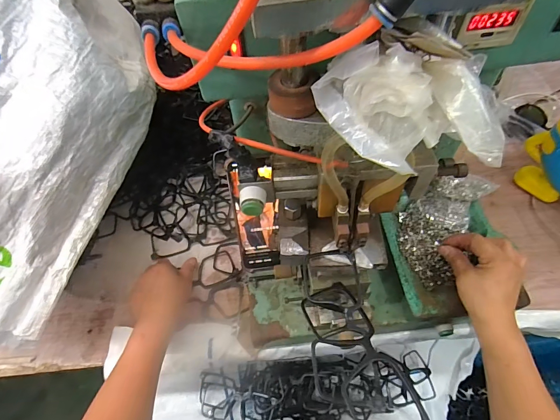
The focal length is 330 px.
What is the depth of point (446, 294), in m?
0.433
